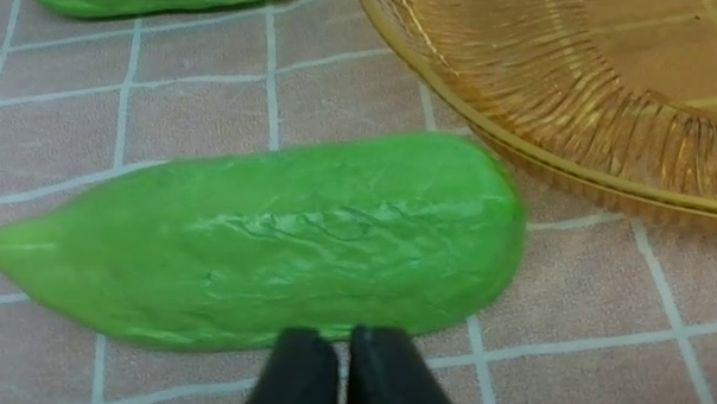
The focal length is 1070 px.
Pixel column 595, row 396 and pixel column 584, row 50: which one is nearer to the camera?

Pixel column 595, row 396.

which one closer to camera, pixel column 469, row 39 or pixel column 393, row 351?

Pixel column 393, row 351.

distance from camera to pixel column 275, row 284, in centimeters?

~24.7 cm.

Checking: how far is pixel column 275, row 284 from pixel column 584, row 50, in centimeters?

~13.5 cm.

